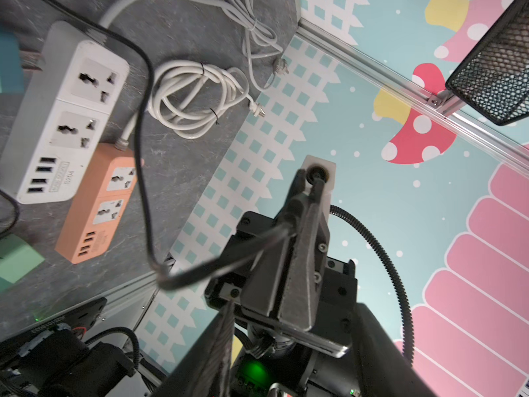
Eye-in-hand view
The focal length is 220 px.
What is the fingertip distance to the white power strip, in mm? A rough figure will do.
257mm

Determine whether the adapter at column 99, row 203 is positioned to the right of the gripper in the frame. Reply YES or NO.
NO

With 400mm more along my pointing direction, would I still be short of the adapter at column 99, row 203? Reply YES or NO.
NO

